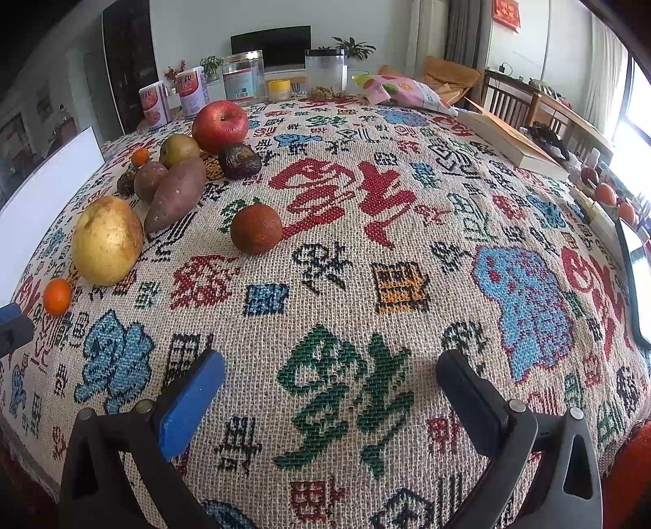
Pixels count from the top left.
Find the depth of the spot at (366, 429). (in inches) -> 3.6
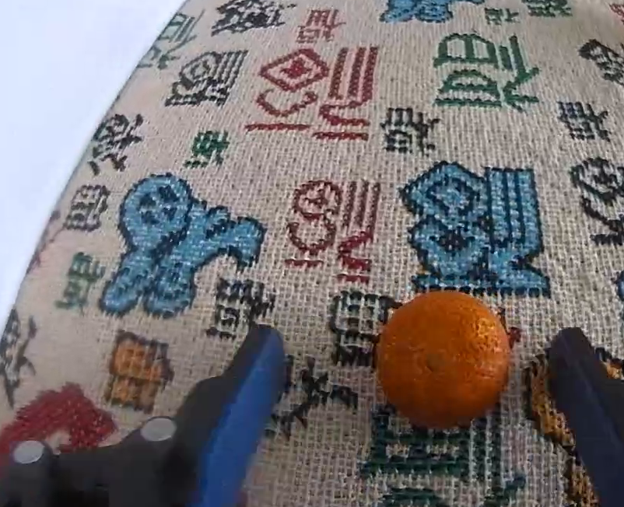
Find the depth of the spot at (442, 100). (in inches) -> 6.8
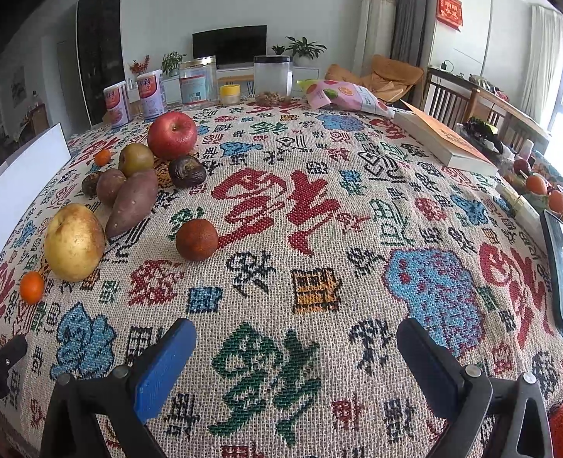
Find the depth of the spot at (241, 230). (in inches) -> 7.6
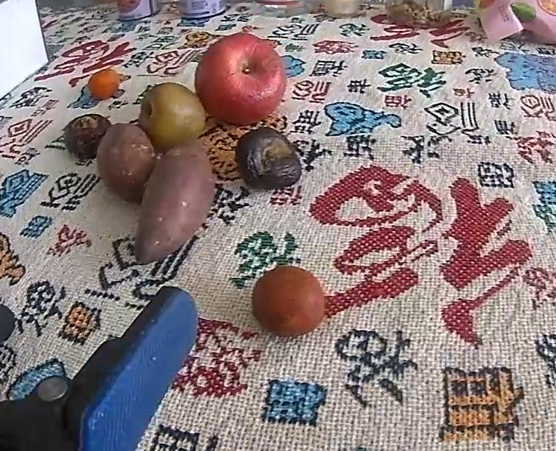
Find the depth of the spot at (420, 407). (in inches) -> 6.5
